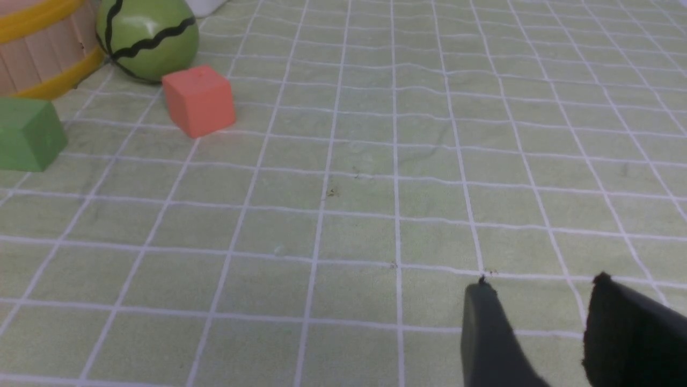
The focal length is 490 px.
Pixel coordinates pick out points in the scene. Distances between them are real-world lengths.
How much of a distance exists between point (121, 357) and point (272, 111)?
0.733ft

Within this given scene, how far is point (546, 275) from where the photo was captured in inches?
10.35

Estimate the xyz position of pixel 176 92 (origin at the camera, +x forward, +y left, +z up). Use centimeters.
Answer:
(33.5, 12.1, 7.5)

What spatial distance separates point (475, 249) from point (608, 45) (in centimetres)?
33.0

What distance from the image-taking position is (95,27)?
384 mm

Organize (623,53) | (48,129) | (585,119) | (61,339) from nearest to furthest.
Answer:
1. (61,339)
2. (48,129)
3. (585,119)
4. (623,53)

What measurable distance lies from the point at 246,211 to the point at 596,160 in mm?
241

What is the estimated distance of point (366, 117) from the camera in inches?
15.11

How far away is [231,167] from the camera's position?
1.087 ft

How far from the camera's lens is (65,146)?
1.101 feet

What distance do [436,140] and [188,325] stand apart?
0.215m

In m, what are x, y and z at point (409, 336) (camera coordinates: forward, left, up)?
(0.234, -0.027, -0.064)

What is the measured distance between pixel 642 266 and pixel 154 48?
35.5 centimetres

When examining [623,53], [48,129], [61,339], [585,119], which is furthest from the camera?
[623,53]

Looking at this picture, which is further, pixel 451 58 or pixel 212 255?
pixel 451 58

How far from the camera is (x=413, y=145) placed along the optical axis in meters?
0.354

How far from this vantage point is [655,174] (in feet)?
1.086

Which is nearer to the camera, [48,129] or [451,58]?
[48,129]

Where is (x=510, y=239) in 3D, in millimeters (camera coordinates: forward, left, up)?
(283, -91, -21)

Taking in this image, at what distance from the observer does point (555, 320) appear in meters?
0.241

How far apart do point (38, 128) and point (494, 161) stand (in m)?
0.295

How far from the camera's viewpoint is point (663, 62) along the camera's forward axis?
1.504ft

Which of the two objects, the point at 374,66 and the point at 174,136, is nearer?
the point at 174,136
